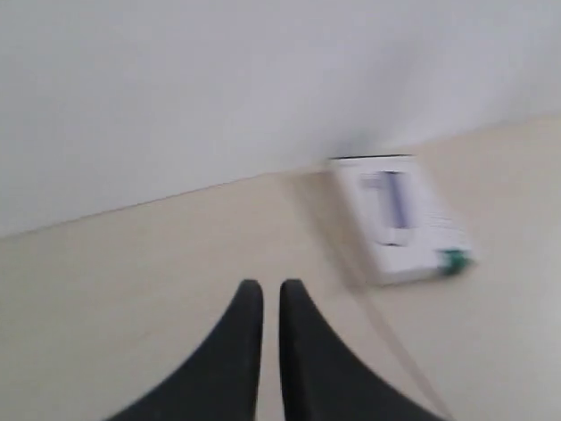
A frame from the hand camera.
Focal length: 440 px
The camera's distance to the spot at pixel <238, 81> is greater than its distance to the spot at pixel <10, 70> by 3 inches.
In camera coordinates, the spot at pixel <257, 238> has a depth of 19 inches.
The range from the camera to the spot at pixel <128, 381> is 14 inches.
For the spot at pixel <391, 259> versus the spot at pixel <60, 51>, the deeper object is the spot at pixel <391, 259>.
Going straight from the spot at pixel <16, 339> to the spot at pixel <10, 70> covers 9 inches.
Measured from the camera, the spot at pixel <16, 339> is 15 inches away.
